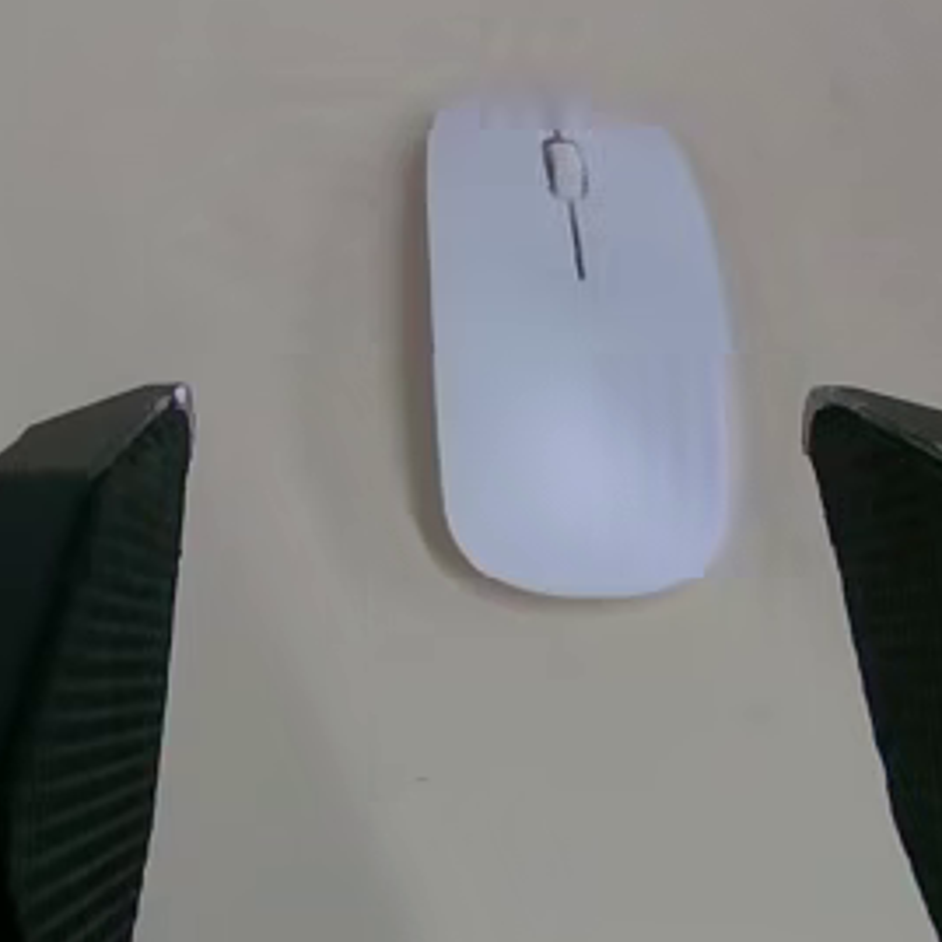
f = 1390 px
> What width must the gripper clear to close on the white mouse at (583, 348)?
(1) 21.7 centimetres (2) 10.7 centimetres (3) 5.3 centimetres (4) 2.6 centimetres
3
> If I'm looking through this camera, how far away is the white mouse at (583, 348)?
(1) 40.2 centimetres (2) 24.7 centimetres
2
